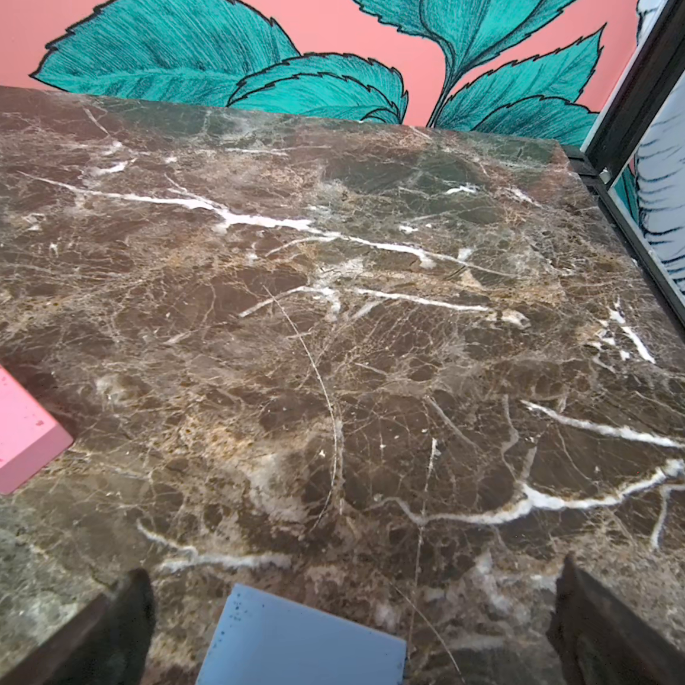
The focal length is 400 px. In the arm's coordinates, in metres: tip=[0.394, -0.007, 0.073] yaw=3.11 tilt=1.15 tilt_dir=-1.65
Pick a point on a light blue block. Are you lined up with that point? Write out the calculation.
Light blue block: at (287, 654)
Where the gripper would land, going straight down: (338, 621)
Gap right in the picture ≈ -0.015 m
Gap up in the picture ≈ -0.008 m
Picture right, in the arm's axes = (cos(yaw), sin(yaw)) = (cos(3.11), sin(3.11)) = (-1.000, 0.032)
Picture up, in the arm's axes = (-sin(yaw), cos(yaw)) = (-0.032, -1.000)
Move = gap right · picture right + gap up · picture up = -0.015 · (-1.000, 0.032) + (-0.008) · (-0.032, -1.000) = (0.015, 0.008) m
Target = tip + move = (0.394, -0.007) + (0.015, 0.008) = (0.409, 0.001) m
Length of the move = √(0.015² + 0.008²) = 0.017 m
Lined up (within 0.02 m)? 0.017 < 0.02, so yes
